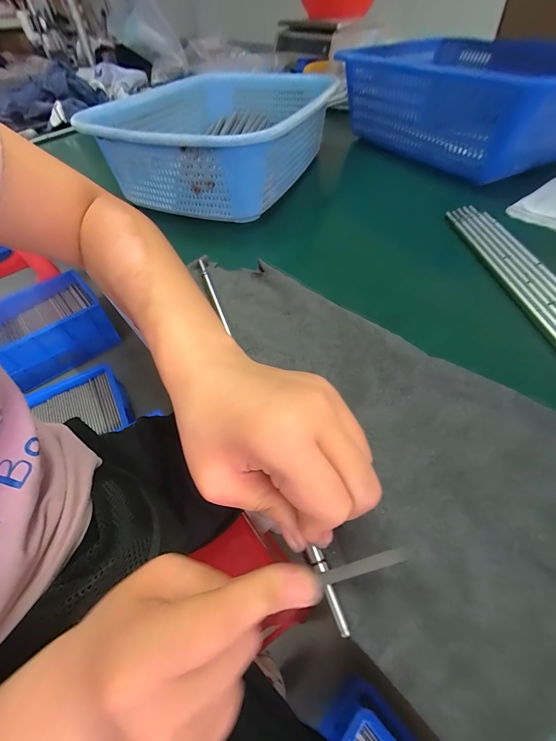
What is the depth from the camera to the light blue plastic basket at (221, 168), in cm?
39.7
